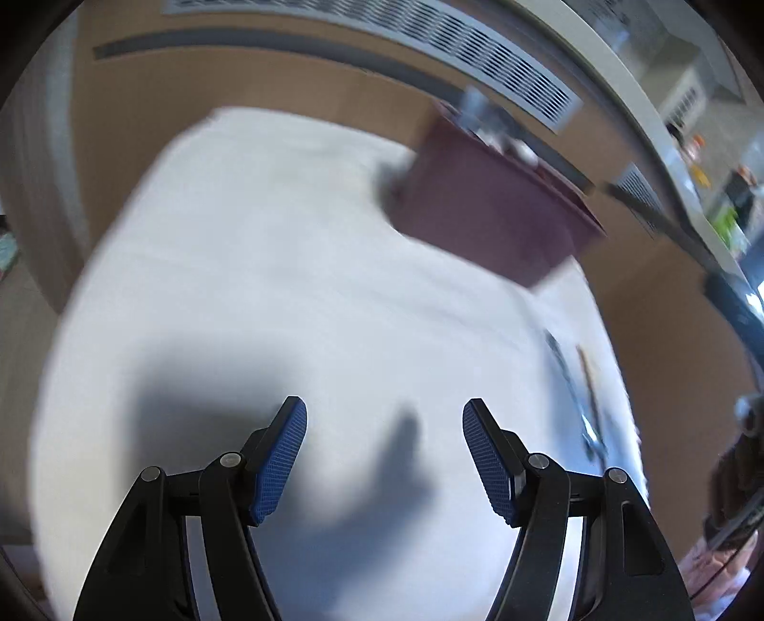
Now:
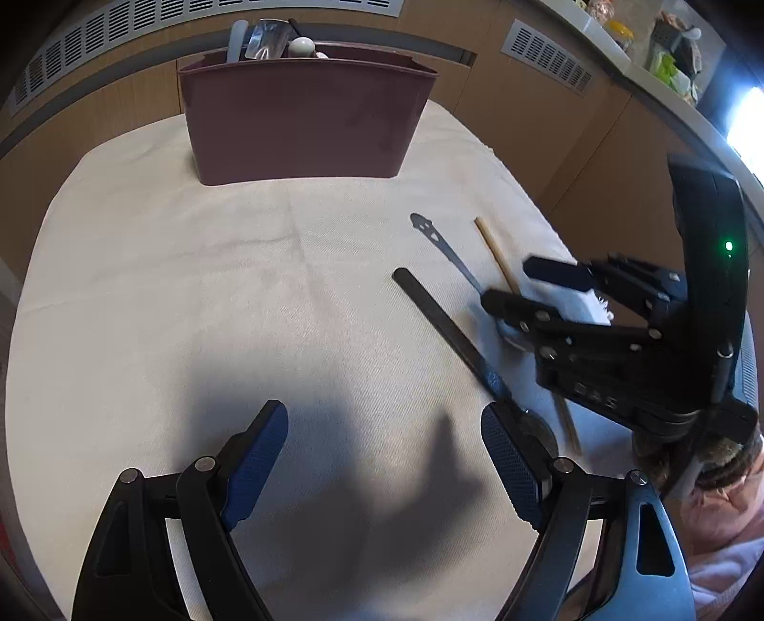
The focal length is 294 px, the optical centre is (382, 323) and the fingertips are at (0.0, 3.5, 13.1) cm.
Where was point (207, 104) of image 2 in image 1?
[455, 172]
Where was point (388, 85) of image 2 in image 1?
[564, 221]
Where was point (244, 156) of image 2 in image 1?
[449, 227]
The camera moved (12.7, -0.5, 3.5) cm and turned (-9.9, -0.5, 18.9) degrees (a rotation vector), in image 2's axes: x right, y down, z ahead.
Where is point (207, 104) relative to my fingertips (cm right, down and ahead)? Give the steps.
Same point in image 1: (455, 172)
Lens distortion: too large to triangulate
Estimated depth ≈ 12.9 cm
Right of the camera ≈ -11.7 cm
Down from the camera ≈ -14.6 cm
From the fingertips = (right, down, depth) - fingertips = (-11.7, -14.6, 12.9) - (0.0, 3.5, 13.1) = (-11.7, -18.1, -0.2) cm
Between the fingers? no
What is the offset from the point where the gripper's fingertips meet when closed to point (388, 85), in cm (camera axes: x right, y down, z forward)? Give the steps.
Same point in image 1: (564, 221)
Lens distortion: too large to triangulate
Estimated depth ≈ 15.4 cm
Right of the camera ≈ 0.4 cm
Down from the camera ≈ -16.4 cm
From the fingertips = (right, down, depth) - fingertips = (0.4, -16.4, 15.4) - (0.0, 3.5, 13.1) = (0.4, -19.9, 2.3) cm
Between the fingers? no
